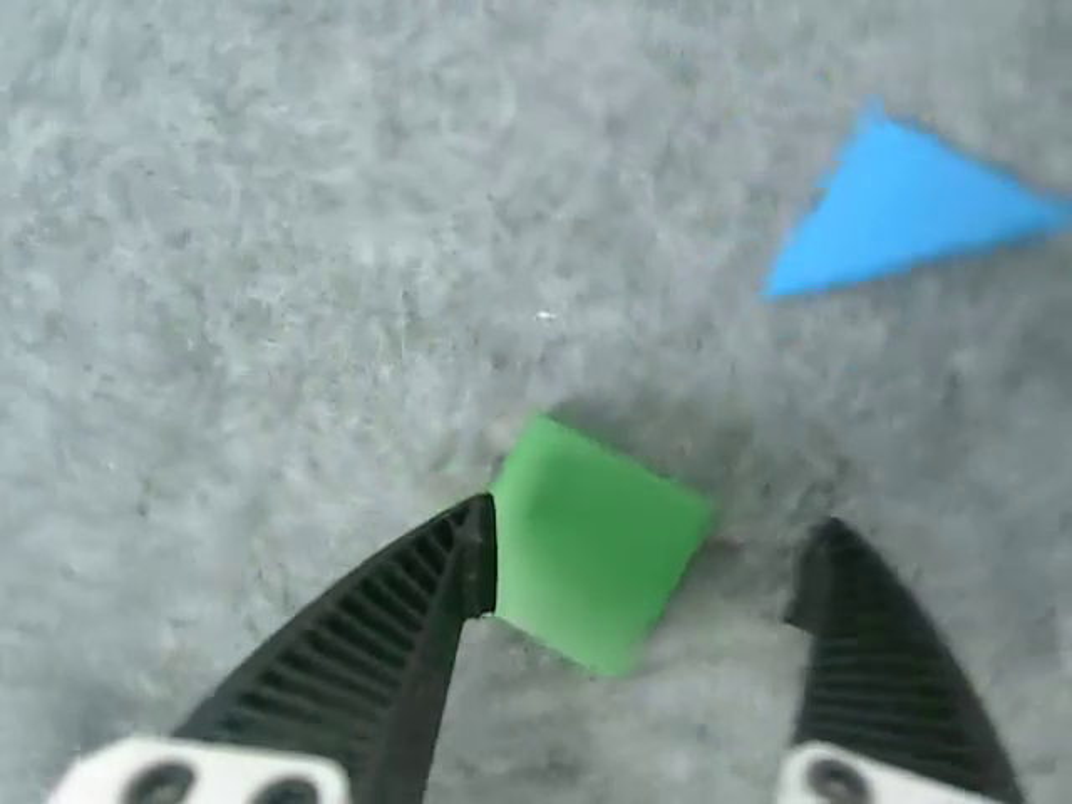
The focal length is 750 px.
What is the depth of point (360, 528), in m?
0.15
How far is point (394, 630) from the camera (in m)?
0.10
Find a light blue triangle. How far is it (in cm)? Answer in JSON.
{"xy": [907, 201], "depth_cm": 11.9}
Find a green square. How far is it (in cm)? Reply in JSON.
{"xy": [600, 535], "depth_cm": 13.1}
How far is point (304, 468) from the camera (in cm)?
15.3
